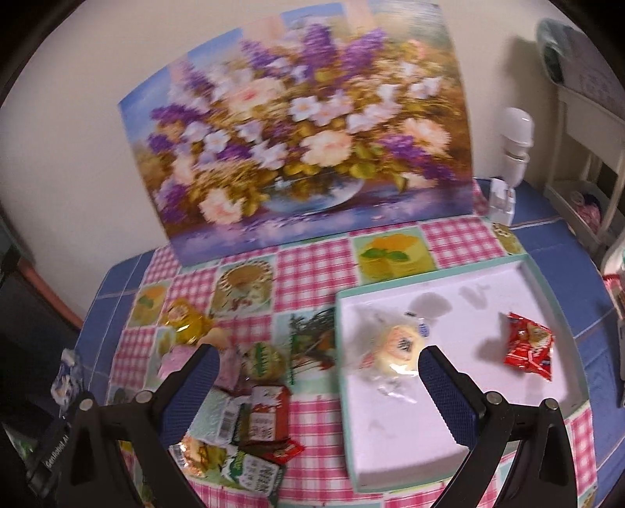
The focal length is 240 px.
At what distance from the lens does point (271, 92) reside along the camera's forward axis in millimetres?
275

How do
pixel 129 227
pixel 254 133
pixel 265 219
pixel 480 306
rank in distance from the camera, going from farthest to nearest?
pixel 129 227 > pixel 265 219 > pixel 254 133 > pixel 480 306

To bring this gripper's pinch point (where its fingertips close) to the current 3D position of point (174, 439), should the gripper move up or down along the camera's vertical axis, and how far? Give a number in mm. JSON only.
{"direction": "down", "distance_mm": 19}

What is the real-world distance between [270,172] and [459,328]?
0.352 metres

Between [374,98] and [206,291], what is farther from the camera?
[206,291]

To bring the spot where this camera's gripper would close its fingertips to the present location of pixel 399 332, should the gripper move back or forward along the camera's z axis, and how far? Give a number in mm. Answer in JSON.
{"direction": "forward", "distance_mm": 92}

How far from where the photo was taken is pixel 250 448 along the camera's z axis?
20.4cm

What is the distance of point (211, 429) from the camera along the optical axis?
0.661 ft

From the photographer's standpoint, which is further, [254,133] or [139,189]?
[139,189]

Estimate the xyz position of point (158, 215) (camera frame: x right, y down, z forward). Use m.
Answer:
(-0.321, -0.121, 0.401)

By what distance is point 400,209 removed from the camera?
374 mm

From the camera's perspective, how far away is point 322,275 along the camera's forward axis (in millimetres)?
361

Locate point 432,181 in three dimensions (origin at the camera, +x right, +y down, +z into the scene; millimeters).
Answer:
(190, -153, 340)

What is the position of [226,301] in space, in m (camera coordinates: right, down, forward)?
(-0.148, 0.042, 0.376)

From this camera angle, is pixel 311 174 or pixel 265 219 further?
pixel 265 219

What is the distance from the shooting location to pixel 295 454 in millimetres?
205

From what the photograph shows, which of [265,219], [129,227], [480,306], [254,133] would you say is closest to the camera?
[480,306]

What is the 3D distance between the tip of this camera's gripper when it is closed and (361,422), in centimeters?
15.5

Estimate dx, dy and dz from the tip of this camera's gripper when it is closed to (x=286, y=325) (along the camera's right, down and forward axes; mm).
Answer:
(-42, 32, 192)

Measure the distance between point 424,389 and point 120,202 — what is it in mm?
749

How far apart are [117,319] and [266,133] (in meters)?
0.537

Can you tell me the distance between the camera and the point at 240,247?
0.435 metres

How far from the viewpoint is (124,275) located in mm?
546

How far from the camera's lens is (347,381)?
9.83 inches

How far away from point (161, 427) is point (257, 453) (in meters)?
0.204

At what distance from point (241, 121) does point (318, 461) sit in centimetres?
46.3

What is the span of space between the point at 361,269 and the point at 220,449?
0.314 metres
